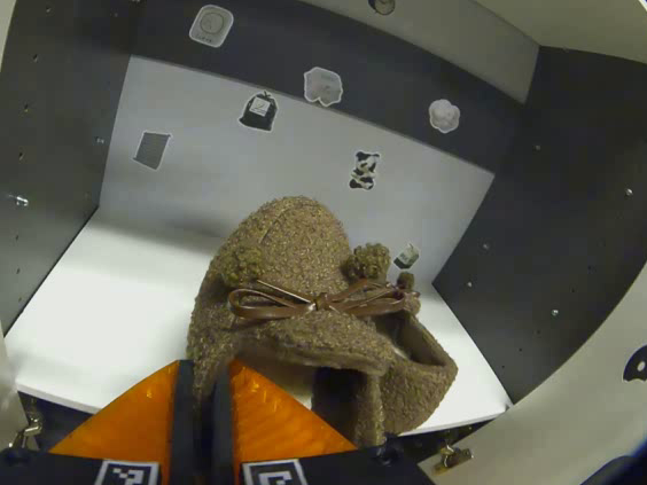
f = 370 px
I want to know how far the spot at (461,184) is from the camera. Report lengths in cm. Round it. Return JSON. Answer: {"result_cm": 48}
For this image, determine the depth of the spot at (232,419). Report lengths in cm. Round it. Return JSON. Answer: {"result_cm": 9}
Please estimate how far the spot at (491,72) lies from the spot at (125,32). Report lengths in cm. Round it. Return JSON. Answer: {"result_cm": 44}
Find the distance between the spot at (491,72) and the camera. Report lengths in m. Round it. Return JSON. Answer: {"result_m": 0.40}
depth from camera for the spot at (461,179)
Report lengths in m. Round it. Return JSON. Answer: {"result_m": 0.48}
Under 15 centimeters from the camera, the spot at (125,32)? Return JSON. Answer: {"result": false}
